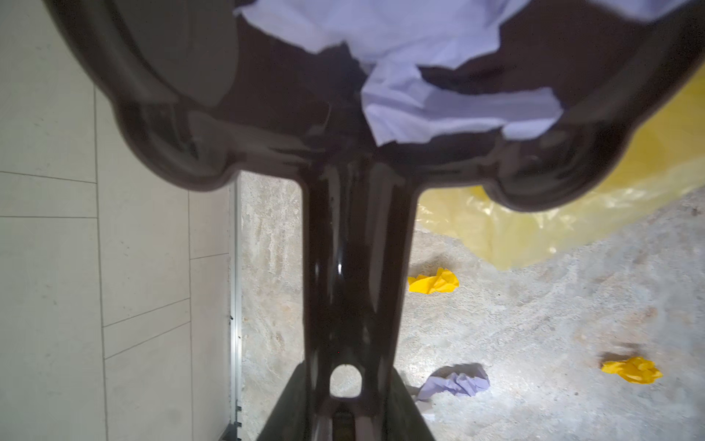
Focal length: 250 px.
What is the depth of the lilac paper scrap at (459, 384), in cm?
33.1
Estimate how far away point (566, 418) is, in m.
0.318
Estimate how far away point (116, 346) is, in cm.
30.8
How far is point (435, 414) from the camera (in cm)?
36.0
